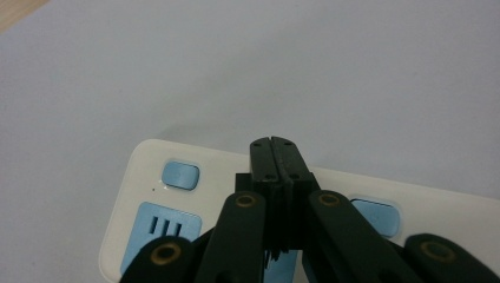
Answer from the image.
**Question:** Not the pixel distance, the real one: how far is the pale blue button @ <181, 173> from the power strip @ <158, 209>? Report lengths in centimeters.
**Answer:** approx. 2.0 cm

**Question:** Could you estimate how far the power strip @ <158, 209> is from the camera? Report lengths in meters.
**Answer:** approx. 0.121 m

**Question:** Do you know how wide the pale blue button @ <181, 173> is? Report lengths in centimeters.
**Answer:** approx. 1.1 cm

